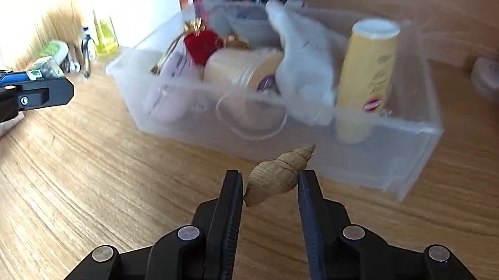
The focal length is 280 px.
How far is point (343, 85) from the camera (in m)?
0.204
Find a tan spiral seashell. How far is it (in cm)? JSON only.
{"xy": [275, 176], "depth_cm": 12.2}
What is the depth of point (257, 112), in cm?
18.7
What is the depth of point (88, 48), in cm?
40.0
